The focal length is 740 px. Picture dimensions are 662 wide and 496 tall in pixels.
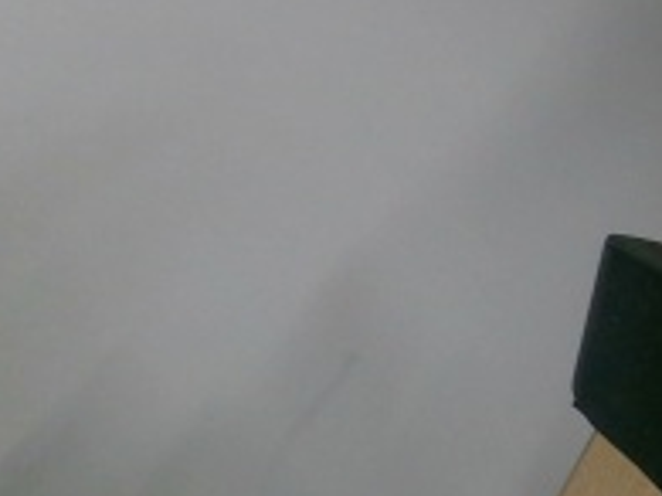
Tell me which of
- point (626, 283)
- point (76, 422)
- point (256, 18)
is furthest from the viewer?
point (256, 18)

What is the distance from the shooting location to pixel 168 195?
0.160 metres

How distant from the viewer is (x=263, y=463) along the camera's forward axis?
5.23 inches

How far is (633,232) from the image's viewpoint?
18.9 centimetres

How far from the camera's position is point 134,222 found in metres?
0.154

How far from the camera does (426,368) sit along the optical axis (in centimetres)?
15.3

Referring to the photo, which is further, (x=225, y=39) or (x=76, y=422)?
(x=225, y=39)

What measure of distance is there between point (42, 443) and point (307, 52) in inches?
4.74

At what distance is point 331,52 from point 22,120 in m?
0.082

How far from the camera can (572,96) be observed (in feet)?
0.690

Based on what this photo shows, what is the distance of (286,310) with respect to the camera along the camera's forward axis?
5.99 inches

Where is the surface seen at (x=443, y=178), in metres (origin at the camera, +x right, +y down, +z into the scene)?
(0.025, -0.016, 0.183)

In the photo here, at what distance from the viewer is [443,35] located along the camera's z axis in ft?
0.694

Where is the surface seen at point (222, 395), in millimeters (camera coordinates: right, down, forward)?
(-21, 28, 138)

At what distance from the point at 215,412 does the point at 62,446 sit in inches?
1.13

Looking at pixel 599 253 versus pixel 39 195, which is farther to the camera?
pixel 599 253

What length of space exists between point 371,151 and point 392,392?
0.062 meters

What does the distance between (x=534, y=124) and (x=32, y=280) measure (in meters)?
0.131

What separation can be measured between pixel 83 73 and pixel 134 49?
15 mm

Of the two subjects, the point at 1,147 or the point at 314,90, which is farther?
the point at 314,90

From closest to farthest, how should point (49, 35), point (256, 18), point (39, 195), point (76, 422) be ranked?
1. point (76, 422)
2. point (39, 195)
3. point (49, 35)
4. point (256, 18)

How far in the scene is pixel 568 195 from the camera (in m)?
0.190

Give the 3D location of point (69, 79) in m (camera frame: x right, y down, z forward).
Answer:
(-0.063, -0.041, 0.172)
